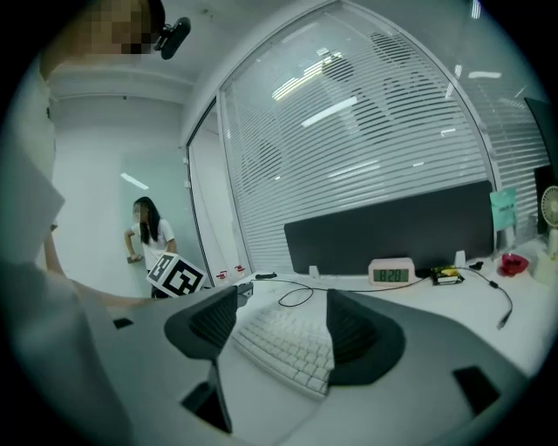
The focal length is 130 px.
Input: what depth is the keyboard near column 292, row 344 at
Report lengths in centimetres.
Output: 21.9 centimetres.
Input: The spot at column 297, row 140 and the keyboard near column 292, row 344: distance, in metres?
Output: 0.733 metres.
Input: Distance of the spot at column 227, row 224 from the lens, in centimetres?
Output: 196.3 centimetres.
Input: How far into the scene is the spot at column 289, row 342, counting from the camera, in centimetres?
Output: 22.6 centimetres.
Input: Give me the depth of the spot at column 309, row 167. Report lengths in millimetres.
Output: 542 millimetres.
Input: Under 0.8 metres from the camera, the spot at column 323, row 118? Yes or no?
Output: Yes.
